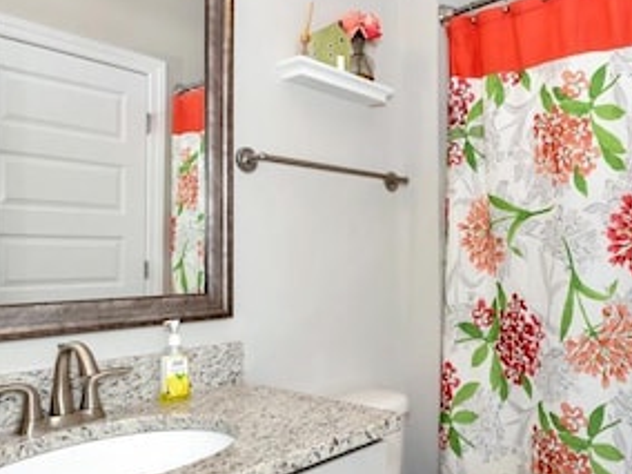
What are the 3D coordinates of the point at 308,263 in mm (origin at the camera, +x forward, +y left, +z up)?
(1698, 5, -82)

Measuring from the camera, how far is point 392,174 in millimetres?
1919

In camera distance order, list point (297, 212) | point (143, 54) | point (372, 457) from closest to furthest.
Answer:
point (372, 457)
point (143, 54)
point (297, 212)

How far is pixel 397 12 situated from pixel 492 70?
1.41ft

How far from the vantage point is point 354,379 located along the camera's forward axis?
5.90 feet

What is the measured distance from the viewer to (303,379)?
5.45ft

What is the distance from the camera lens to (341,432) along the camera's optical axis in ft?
3.42

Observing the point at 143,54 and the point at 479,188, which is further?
the point at 479,188

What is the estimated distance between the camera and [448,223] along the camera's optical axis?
74.4 inches

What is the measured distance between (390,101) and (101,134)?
3.24ft

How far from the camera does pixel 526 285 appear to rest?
5.52 feet

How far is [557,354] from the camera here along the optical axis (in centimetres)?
160

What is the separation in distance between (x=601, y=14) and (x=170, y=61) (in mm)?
1188

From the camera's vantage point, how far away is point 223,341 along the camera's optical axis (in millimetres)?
1495

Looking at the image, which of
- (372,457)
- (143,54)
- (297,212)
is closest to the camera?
(372,457)

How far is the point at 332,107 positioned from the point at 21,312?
1.00 m

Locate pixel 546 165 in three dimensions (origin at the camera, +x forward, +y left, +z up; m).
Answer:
(1.66, -0.71, 0.22)

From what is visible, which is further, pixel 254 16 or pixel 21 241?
pixel 254 16

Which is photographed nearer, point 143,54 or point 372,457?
point 372,457

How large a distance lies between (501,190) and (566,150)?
0.78ft

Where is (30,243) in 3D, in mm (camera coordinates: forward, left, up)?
(1232, 535, -18)

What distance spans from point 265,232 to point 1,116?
2.08 ft

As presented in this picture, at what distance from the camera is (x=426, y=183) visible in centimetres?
193
